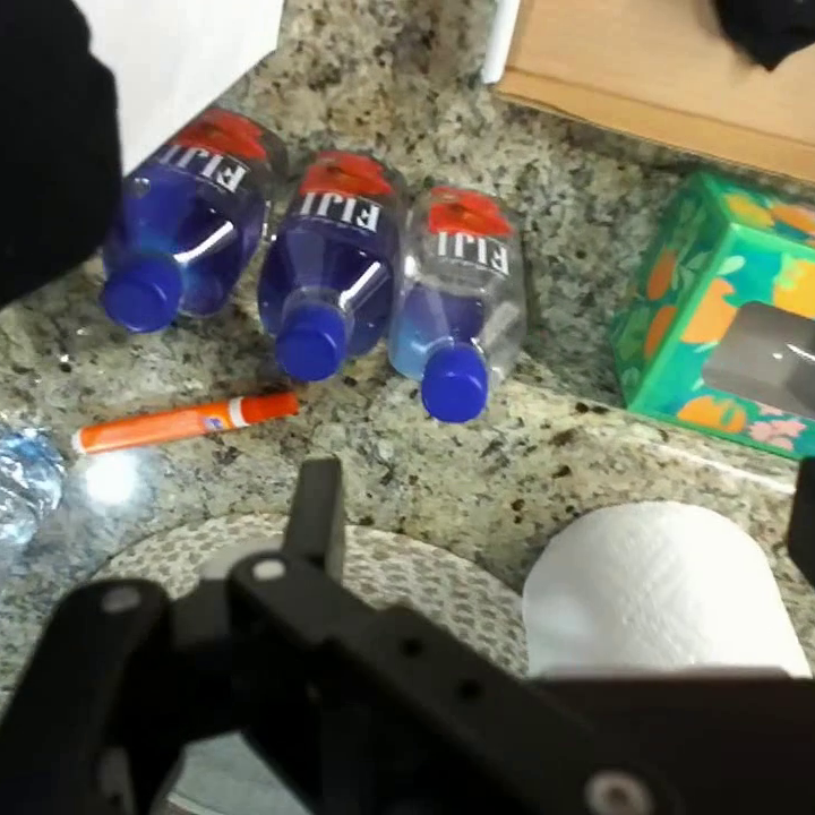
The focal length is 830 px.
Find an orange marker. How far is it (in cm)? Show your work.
Pixel: (187, 422)
Edges: (73, 444), (297, 400)
Apparent size = √((297 − 73)² + (444 − 400)²) = 228 px
Actual size ≈ 13.0 cm
Depth = focal length × actual size ÷ apparent size = 830 × 13.0 ÷ 228 = 47.3 cm
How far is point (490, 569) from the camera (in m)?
0.518
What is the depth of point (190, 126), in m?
0.434
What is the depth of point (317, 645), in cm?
9.3
